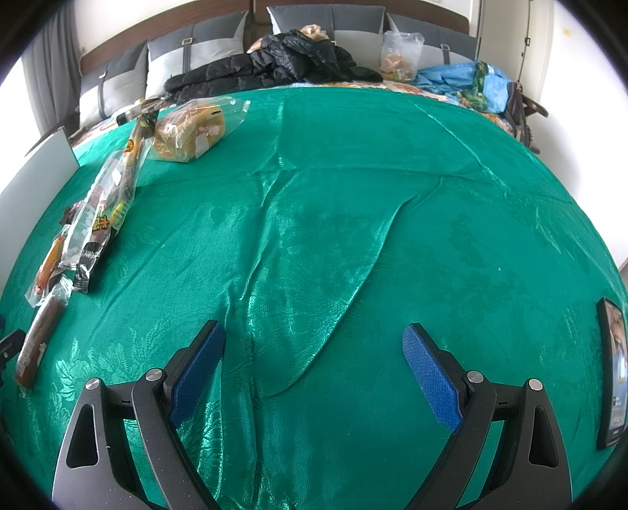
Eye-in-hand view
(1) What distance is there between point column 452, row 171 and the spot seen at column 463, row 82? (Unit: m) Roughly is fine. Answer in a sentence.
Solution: Point column 452, row 171 and the spot seen at column 463, row 82 sit about 1.17m from each other.
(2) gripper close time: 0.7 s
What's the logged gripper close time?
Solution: The gripper close time is 0.7 s.
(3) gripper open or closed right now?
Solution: Open, fingers apart.
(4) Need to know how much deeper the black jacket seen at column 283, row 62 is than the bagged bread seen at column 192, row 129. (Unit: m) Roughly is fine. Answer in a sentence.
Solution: From the camera, the black jacket seen at column 283, row 62 is more distant than the bagged bread seen at column 192, row 129 by 0.45m.
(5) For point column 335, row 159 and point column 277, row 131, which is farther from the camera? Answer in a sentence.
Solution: Given point column 335, row 159 and point column 277, row 131, the farther one from the lens is point column 277, row 131.
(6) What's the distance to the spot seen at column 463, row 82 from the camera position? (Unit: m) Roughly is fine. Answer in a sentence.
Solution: The spot seen at column 463, row 82 has a depth from the camera of 0.78m.
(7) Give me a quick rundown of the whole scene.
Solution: A two-fingered gripper is over a shiny green covering with packaged food along the left side and a phone at the right edge. Behind it are grey cushions with a black puffy jacket, a plastic bag and some blue fabric in front of them.
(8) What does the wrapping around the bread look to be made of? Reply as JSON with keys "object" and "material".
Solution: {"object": "bread wrapping", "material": "clear plastic"}
